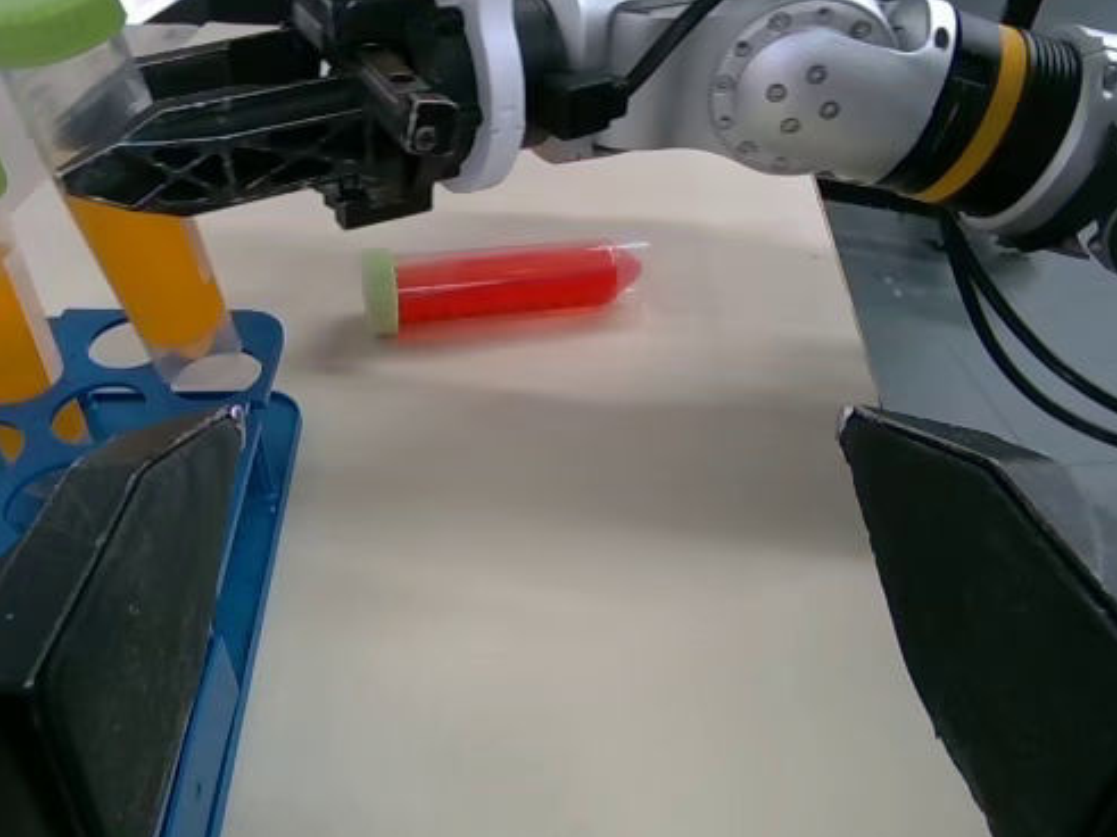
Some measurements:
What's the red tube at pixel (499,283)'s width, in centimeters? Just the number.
2.6
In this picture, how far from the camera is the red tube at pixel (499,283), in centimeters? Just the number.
34.6
